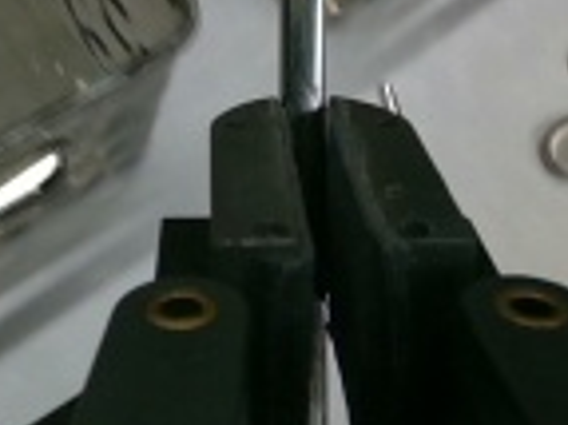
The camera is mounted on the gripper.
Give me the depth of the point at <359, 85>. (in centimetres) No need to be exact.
approximately 27 centimeters
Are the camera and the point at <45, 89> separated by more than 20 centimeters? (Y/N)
Y
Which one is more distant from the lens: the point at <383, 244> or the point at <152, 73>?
the point at <152, 73>
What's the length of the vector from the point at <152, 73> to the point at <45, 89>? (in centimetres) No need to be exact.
approximately 7 centimeters
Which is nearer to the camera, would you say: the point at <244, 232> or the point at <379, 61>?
the point at <244, 232>
